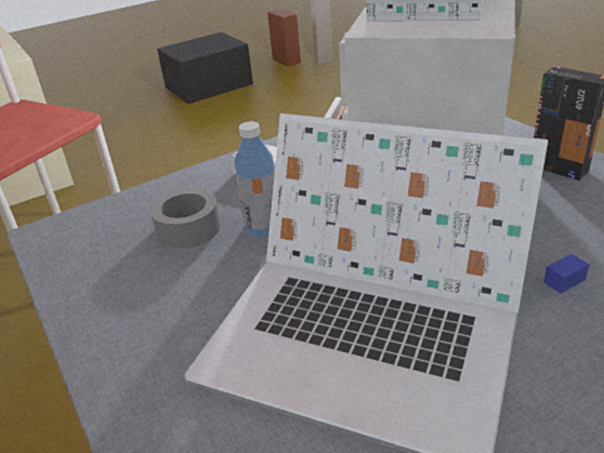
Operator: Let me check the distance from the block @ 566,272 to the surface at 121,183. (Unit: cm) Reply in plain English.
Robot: They're about 197.5 cm apart.
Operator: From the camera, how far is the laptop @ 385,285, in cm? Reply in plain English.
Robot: Maybe 82.0 cm.
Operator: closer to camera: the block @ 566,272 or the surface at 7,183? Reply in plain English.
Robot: The nearer one is the block @ 566,272.
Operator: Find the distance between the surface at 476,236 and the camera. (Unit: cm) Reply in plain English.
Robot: Around 76.5 cm.
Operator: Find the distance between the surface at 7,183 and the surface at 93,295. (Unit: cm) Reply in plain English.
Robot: Just about 166.4 cm.
